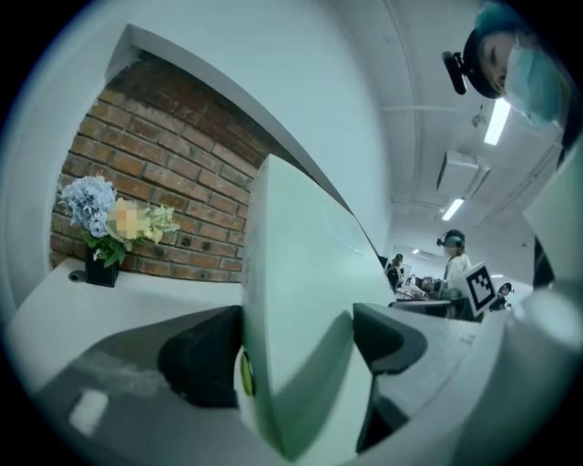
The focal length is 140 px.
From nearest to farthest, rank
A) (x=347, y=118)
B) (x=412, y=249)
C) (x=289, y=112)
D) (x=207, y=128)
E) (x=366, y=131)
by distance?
1. (x=207, y=128)
2. (x=289, y=112)
3. (x=347, y=118)
4. (x=366, y=131)
5. (x=412, y=249)

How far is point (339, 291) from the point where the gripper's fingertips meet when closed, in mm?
32

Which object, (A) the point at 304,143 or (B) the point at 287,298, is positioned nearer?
(B) the point at 287,298

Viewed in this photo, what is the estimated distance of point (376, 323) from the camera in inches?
2.78

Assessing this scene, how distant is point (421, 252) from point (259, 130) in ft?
16.45

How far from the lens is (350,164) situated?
87.3 cm

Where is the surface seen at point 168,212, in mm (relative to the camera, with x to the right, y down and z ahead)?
(-277, -49, 241)

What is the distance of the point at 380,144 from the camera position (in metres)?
1.40

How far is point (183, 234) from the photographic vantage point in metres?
0.40

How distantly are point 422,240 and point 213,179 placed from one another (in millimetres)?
4963

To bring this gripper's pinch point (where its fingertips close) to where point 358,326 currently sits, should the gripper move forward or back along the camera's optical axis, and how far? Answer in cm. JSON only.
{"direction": "back", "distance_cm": 2.0}

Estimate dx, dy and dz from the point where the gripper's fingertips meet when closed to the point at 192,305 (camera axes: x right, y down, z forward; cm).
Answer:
(-31.2, 16.0, 22.1)

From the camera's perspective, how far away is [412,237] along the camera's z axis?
3.42 meters

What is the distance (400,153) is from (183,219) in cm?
300.6

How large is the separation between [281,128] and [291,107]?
104 millimetres

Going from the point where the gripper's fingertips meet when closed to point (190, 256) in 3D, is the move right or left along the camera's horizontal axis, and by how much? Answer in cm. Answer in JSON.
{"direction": "left", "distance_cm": 38.6}

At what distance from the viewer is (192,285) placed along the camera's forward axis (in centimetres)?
42.3

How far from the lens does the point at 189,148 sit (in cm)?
34.9

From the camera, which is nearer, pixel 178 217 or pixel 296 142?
pixel 178 217

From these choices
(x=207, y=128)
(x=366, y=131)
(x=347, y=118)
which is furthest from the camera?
(x=366, y=131)

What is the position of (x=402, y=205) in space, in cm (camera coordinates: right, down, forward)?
(288.1, -78.4, 307.2)

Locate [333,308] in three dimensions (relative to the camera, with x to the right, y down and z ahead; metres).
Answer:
(0.032, 0.060, 0.102)

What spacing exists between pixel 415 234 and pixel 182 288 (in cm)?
502.5

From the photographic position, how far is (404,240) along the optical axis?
3563 mm

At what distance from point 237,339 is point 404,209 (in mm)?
4880

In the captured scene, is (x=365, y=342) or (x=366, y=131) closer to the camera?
(x=365, y=342)

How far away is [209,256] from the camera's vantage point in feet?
1.60
